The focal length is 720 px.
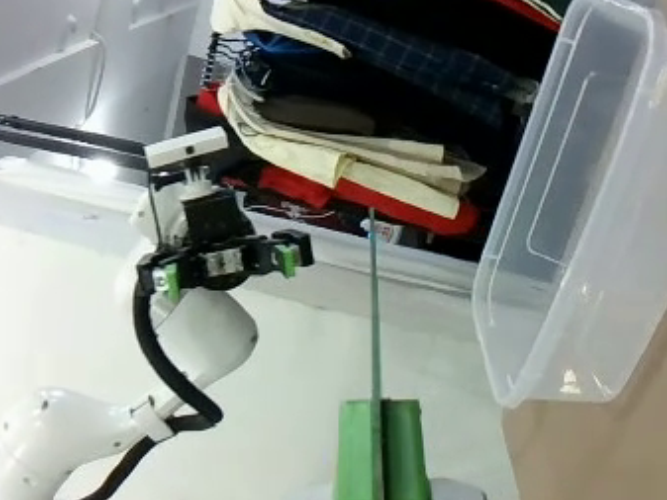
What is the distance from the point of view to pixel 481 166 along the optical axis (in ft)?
6.048

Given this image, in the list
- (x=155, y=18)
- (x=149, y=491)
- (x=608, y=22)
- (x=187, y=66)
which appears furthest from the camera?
(x=187, y=66)

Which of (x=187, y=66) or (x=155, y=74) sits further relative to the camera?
(x=187, y=66)

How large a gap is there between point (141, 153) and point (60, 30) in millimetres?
1847

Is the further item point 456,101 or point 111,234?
point 111,234

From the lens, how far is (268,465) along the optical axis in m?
2.057

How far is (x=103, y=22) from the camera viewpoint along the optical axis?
13.324ft

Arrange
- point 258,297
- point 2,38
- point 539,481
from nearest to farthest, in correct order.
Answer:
point 539,481 → point 258,297 → point 2,38

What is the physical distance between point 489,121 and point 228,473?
1.279 meters

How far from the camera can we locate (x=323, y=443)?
2005mm

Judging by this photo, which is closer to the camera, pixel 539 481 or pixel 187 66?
pixel 539 481

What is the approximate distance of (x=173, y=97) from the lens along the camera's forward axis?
621.7 centimetres

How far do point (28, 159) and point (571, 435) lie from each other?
6.681 ft

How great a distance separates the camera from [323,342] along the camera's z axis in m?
1.874

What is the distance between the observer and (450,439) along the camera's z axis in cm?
197.3

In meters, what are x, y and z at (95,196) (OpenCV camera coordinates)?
(-0.721, -0.160, 2.082)

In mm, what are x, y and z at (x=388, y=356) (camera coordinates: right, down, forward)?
(145, 283, 1874)

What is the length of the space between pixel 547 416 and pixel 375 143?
1186mm

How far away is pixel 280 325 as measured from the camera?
1.864 meters

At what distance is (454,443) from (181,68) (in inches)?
200.22

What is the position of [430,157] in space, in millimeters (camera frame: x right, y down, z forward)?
(248, -239, 1810)

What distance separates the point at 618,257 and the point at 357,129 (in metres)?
1.338

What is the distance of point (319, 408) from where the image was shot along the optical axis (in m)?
1.958
